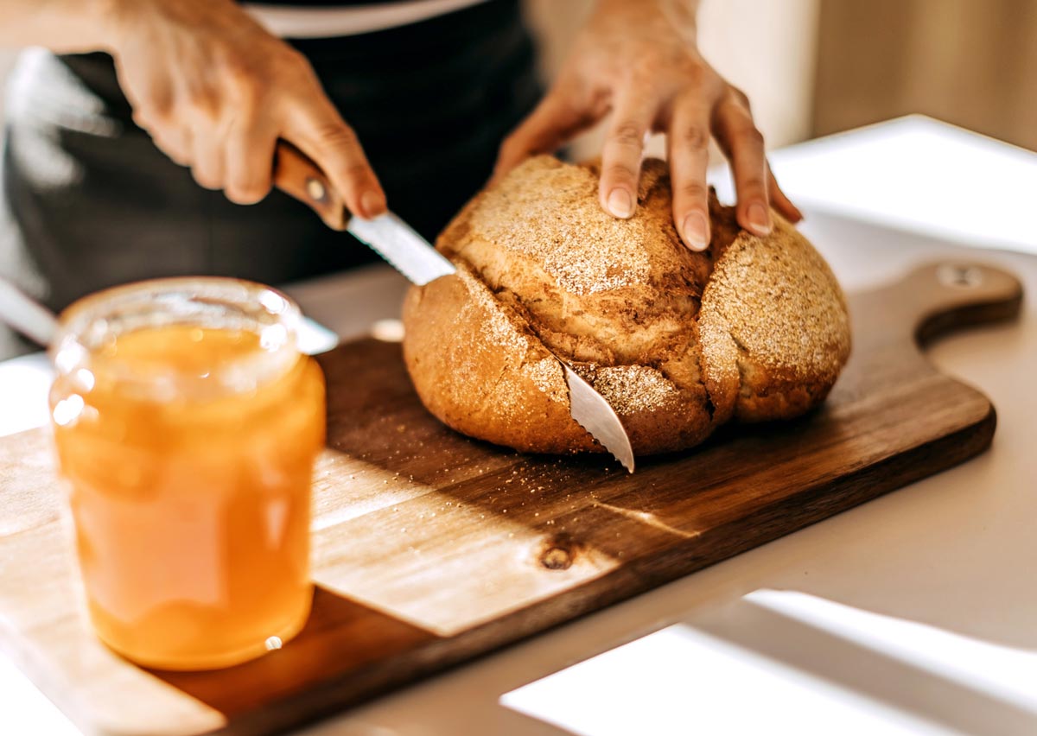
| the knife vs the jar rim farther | knife |
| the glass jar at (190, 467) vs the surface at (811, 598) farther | surface at (811, 598) |
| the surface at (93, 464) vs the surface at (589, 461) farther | surface at (589, 461) |
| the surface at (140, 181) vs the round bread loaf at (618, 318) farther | surface at (140, 181) |
